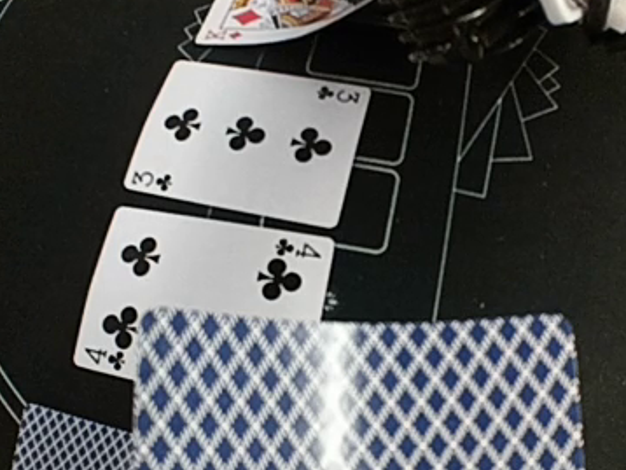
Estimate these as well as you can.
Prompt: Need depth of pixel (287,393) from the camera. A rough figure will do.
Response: The depth is 7 cm.

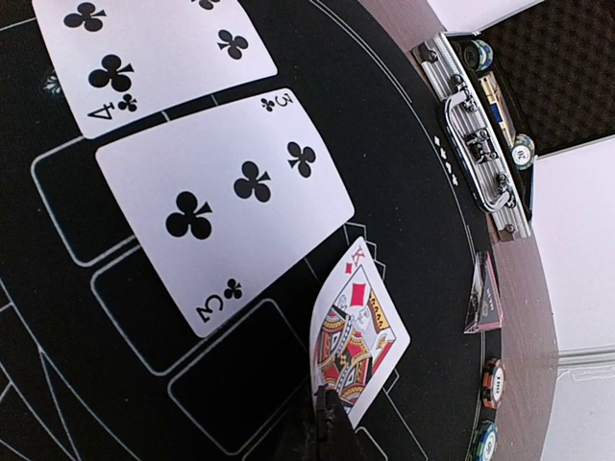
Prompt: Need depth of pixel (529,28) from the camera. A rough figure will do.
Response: The depth is 30 cm.

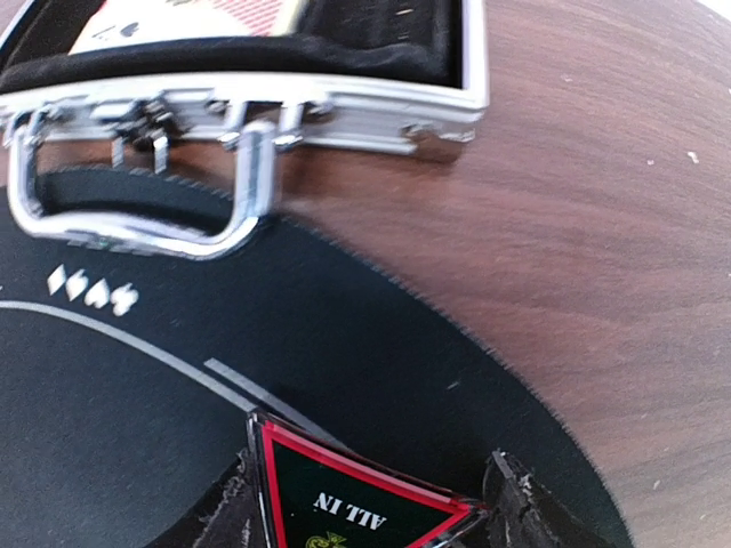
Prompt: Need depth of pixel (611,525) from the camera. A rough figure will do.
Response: The depth is 9 cm.

